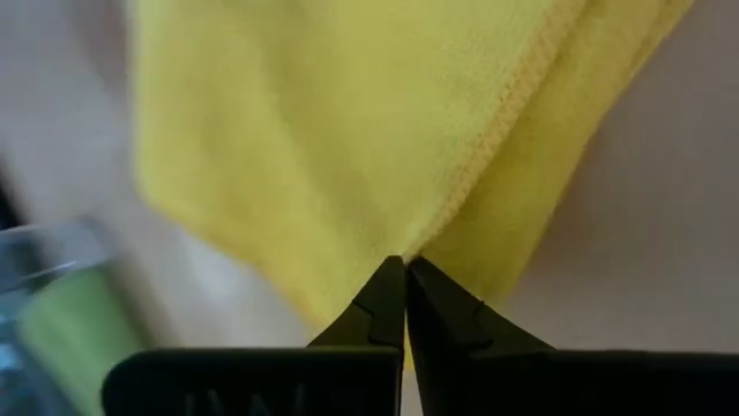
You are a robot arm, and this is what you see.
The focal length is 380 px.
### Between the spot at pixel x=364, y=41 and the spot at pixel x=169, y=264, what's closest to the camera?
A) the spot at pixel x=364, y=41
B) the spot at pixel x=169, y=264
A)

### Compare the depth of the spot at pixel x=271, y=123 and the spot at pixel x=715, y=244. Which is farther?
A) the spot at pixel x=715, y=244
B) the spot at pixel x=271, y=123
B)

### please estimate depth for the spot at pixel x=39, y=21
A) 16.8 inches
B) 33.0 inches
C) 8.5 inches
C)

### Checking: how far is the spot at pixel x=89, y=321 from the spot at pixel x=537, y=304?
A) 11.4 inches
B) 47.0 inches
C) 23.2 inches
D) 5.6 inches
A)

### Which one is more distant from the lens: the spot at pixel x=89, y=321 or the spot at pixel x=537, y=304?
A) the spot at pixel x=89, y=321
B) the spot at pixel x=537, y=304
A)

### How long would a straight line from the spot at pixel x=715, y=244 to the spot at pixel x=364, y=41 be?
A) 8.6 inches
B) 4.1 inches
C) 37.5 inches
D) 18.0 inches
B)

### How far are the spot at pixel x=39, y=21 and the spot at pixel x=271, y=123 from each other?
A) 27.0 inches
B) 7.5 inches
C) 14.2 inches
B)

